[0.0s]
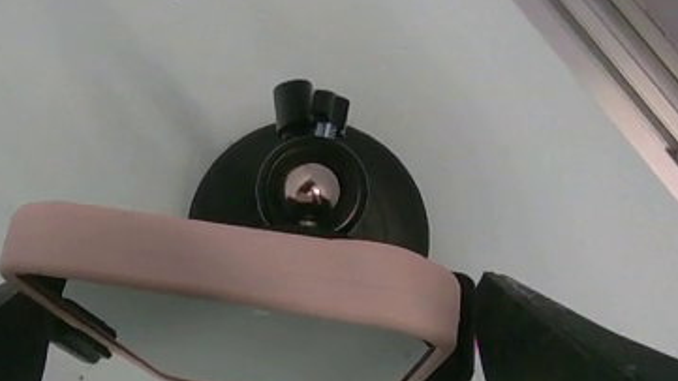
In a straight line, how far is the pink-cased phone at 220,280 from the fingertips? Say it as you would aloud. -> Four centimetres
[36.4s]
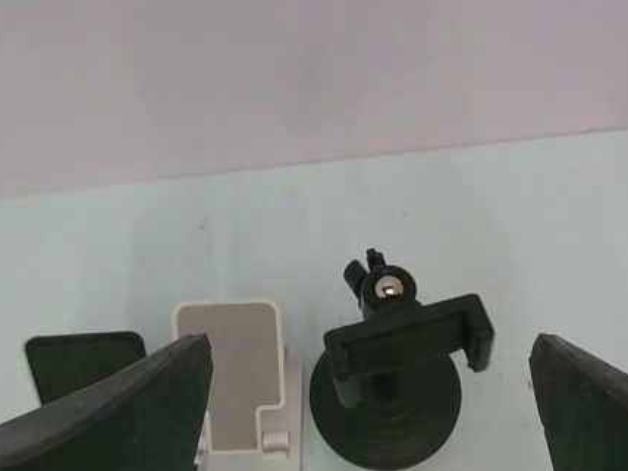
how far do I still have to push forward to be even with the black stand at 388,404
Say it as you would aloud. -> Eleven centimetres
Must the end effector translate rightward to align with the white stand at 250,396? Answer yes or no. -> No
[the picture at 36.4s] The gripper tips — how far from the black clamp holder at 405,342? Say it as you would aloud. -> Eleven centimetres
